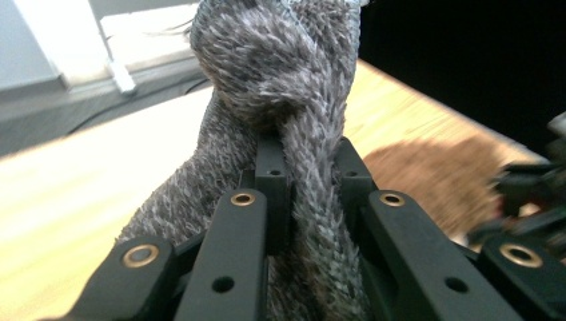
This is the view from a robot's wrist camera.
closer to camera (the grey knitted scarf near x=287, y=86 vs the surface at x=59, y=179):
The grey knitted scarf near x=287, y=86
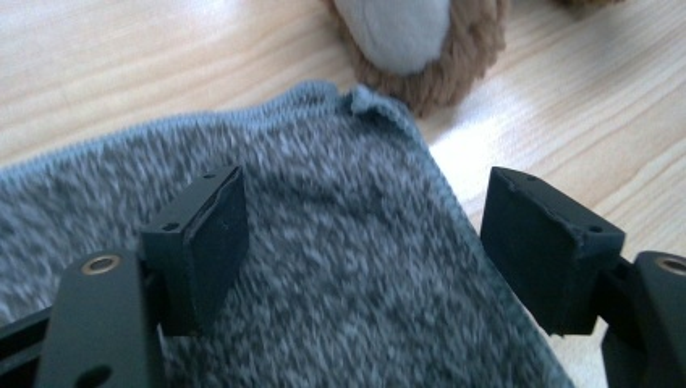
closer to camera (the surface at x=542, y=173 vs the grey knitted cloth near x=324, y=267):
The grey knitted cloth near x=324, y=267
